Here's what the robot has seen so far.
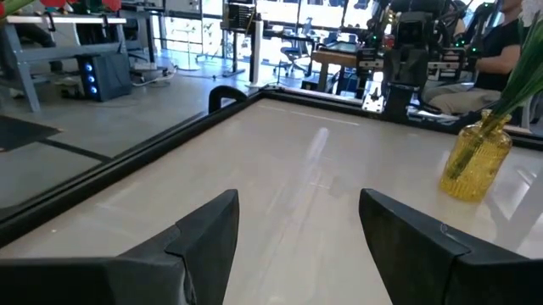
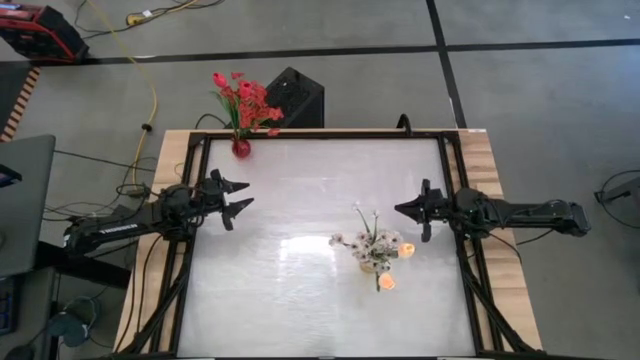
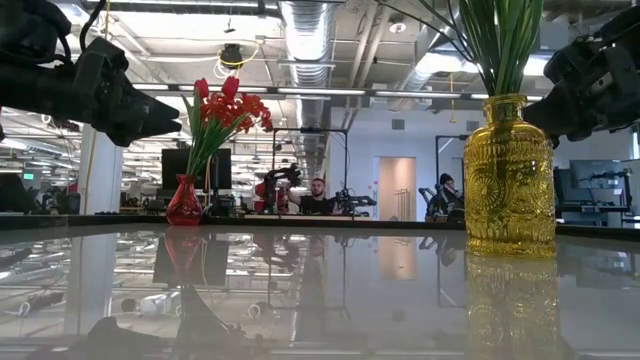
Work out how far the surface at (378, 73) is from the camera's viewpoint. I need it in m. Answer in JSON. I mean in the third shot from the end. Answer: {"answer_m": 0.554}
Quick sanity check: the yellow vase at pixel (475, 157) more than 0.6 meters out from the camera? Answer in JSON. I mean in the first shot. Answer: {"answer": false}
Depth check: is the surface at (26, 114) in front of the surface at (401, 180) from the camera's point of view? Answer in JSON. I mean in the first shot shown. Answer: {"answer": false}
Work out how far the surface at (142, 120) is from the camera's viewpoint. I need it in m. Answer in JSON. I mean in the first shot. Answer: {"answer_m": 2.763}
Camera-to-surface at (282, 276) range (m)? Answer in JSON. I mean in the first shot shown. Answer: {"answer_m": 0.268}
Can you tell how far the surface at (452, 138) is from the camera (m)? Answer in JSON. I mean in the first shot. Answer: {"answer_m": 0.637}
